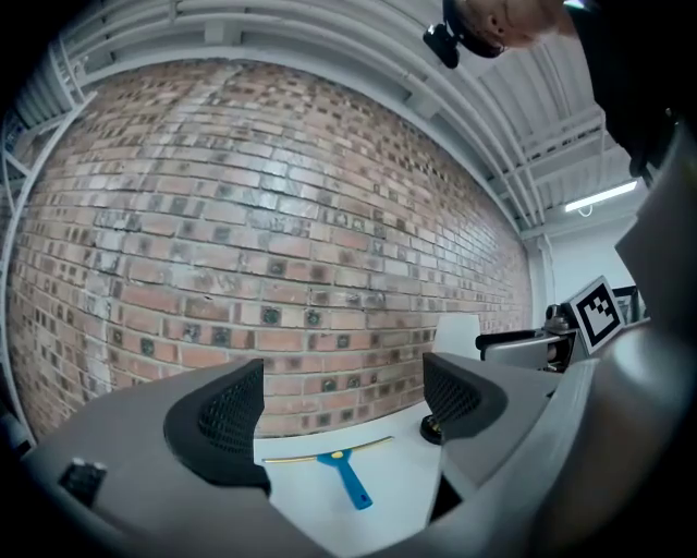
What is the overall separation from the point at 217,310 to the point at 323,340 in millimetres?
276

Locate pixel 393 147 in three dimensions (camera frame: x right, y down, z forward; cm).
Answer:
(23.8, -65.7, 68.9)

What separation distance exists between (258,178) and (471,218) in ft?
4.16

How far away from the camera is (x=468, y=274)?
0.82 meters

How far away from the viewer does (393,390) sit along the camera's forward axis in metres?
0.50

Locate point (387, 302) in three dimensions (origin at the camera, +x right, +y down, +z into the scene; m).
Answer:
(0.133, 0.082, 0.527)

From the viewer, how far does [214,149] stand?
1.115 feet

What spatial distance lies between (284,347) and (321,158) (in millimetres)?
602

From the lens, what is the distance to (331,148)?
51.9 cm

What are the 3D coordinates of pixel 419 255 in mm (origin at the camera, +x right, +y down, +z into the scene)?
(297, -89, 632)

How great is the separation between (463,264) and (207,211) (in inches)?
43.75

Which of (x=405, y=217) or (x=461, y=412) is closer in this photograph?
(x=461, y=412)

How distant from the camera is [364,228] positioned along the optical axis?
527 millimetres

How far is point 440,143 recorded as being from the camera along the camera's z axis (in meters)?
0.99

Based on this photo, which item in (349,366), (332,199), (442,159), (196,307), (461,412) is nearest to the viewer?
(461,412)

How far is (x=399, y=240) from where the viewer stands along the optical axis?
591 millimetres

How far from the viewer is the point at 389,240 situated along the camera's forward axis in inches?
22.37

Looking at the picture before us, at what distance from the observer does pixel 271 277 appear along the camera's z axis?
1.267 ft

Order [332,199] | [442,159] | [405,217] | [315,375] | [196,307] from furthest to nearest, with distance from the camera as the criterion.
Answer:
[442,159] → [405,217] → [332,199] → [315,375] → [196,307]

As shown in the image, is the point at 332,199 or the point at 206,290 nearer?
the point at 206,290

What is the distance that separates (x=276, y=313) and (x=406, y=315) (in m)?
0.43

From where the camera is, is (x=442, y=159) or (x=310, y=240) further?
(x=442, y=159)

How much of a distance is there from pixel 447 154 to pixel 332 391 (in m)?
1.66
